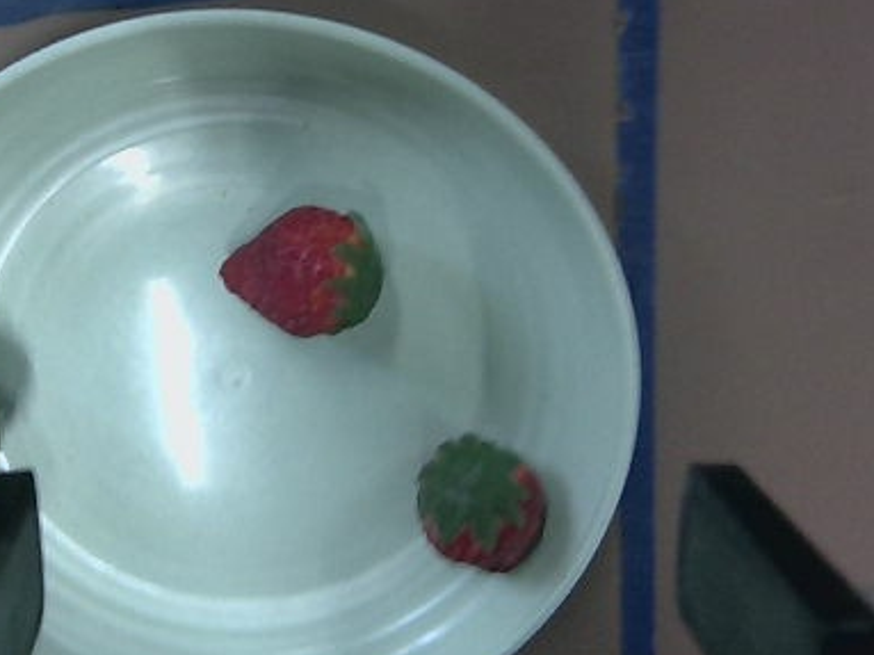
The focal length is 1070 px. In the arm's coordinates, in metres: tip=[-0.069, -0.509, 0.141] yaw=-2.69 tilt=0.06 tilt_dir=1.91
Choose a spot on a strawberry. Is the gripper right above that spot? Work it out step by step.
Strawberry: pixel (311, 272)
Spot straight below the gripper: (341, 305)
Error right in the image ~ -0.007 m
Error up in the image ~ 0.008 m
Image right, in the arm's axes = (cos(yaw), sin(yaw)) = (cos(-2.69), sin(-2.69)) = (-0.900, -0.436)
Image up, in the arm's axes = (-sin(yaw), cos(yaw)) = (0.436, -0.900)
Move = error right * image right + error up * image up = -0.007 * (-0.900, -0.436) + 0.008 * (0.436, -0.900) = (0.010, -0.004) m
New position = tip + move = (-0.069, -0.509) + (0.010, -0.004) = (-0.059, -0.513) m
Length of the move = sqrt(0.010**2 + (-0.004)**2) = 0.011 m
Lined up (within 0.02 m)? 0.011 < 0.02, so yes
